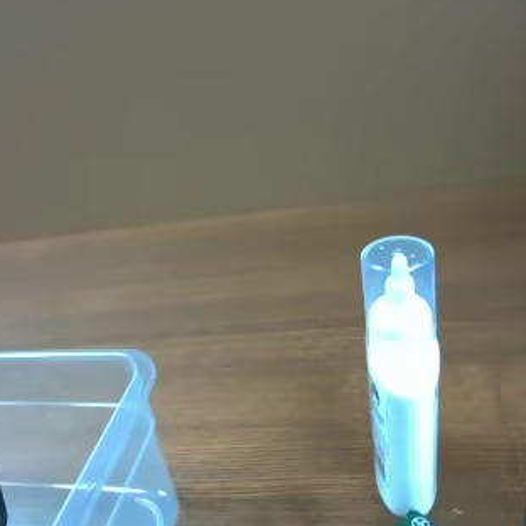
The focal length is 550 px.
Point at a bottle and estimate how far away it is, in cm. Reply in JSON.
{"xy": [388, 285], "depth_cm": 21.2}
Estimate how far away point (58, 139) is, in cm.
58.9
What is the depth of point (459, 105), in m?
0.537
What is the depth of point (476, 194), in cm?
56.1
